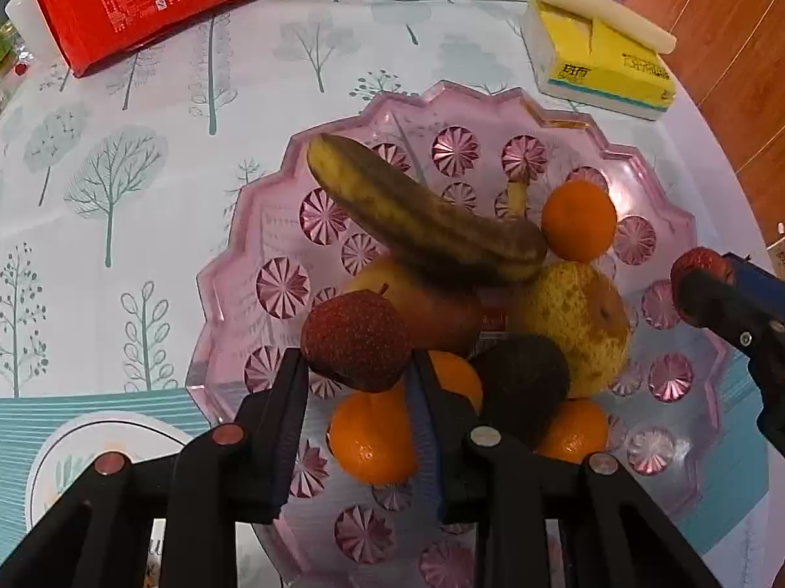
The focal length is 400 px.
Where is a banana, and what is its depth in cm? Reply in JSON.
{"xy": [454, 245], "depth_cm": 14.7}
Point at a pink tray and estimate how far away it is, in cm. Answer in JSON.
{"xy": [371, 547], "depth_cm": 13.6}
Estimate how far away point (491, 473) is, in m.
0.067
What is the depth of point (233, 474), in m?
0.070
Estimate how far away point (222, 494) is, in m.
0.062
